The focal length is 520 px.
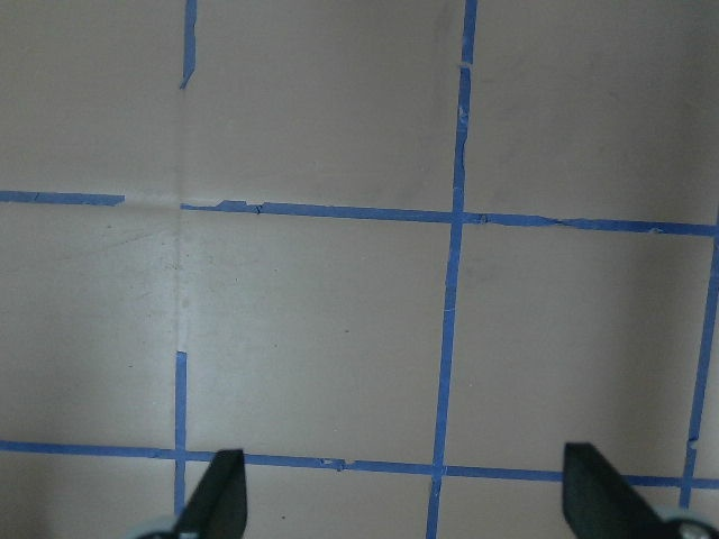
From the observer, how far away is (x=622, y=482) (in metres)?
0.12

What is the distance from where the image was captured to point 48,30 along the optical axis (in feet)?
1.50

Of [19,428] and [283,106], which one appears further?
[19,428]

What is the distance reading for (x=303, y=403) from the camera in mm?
491

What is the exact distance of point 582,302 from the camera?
1.565ft

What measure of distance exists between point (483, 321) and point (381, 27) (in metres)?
0.28

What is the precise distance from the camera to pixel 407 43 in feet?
1.49

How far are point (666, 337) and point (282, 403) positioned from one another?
363 mm

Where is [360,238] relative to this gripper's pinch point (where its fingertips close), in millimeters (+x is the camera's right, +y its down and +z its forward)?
(-16, -85, 314)

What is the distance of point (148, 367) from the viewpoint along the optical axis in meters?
0.49

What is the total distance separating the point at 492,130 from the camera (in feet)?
1.51

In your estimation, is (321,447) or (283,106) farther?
(321,447)

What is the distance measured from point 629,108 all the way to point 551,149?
77 mm

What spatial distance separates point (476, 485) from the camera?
0.50 m

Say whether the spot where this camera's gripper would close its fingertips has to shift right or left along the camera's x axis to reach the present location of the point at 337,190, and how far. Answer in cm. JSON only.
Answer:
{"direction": "left", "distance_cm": 3.7}

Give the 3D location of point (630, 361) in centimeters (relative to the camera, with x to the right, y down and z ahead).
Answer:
(24.6, 8.9, 48.2)

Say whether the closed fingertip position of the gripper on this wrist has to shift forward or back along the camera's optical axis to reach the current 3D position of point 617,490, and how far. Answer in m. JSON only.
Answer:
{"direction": "back", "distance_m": 0.042}

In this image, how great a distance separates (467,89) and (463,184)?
0.08 m

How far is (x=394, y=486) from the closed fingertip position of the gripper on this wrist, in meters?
0.37

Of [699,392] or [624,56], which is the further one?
[699,392]

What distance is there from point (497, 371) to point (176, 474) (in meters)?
0.32

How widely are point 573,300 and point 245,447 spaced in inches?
13.31

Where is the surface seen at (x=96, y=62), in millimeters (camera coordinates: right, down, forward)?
(-241, -182, 461)

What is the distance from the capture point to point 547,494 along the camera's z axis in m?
0.50

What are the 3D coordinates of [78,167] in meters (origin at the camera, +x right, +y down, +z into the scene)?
(-0.262, -0.089, 0.471)
